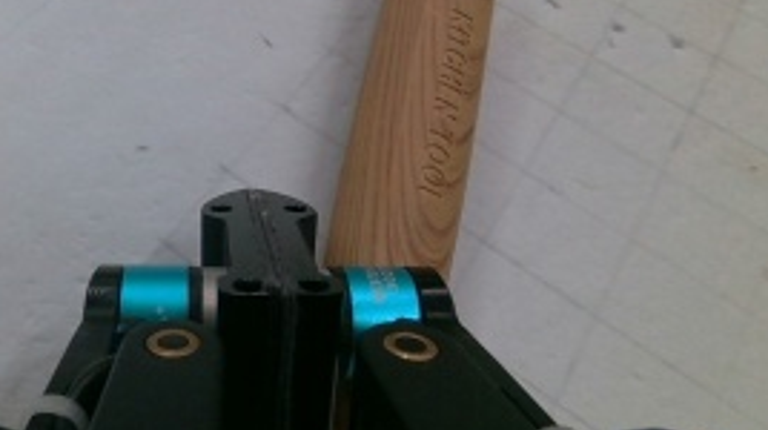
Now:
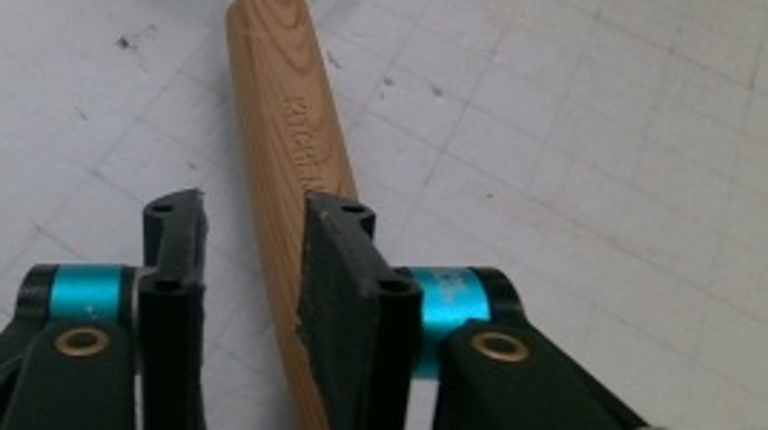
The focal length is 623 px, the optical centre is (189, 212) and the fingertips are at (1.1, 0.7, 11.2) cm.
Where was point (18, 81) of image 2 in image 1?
out of view
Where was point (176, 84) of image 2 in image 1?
[372, 14]
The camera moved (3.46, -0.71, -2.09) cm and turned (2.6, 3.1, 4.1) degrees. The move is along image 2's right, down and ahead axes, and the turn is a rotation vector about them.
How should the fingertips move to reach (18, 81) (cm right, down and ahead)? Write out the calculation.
Same point in image 1: out of view, so can't triangulate
Depth by eye ≈ 16.4 cm
Right of the camera = (x - centre x) × depth / focal length = (18 - 189) × 16.4 / 623 = -4.5 cm
Down from the camera = (y - centre y) × depth / focal length = (81 - 212) × 16.4 / 623 = -3.4 cm
Offset = (right, down, depth) - fingertips = (-4.5, -3.4, 16.4) - (1.1, 0.7, 11.2) = (-5.6, -4.1, 5.2) cm
Would the fingertips close on that exact spot? no
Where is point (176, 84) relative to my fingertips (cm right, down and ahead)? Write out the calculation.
Same point in image 1: (372, 14)
Lens distortion: small
Corrected for the turn = (372, 14) rotated by (-2.6, -3.1, -4.1) degrees = (321, 36)
Disparity in x = 321 - 176 = 145 px
Pixels from centre = 321 - 189 = 132 px
Depth = (focal length × move right - pixels from centre × move ahead) / disparity = (623 × 3.46 - 132 × (-2.09)) / 145 = (2155.58 - (-275.88)) / 145 = 2431.46 / 145 = 16.8 cm
Right of the camera = (x - centre x) × depth / focal length = (176 - 189) × 16.8 / 623 = -0.4 cm
Down from the camera = (y - centre y) × depth / focal length = (84 - 212) × 16.8 / 623 = -3.5 cm
Offset = (right, down, depth) - fingertips = (-0.4, -3.5, 16.8) - (1.1, 0.7, 11.2) = (-1.5, -4.2, 5.6) cm
Would the fingertips close on that exact spot? no
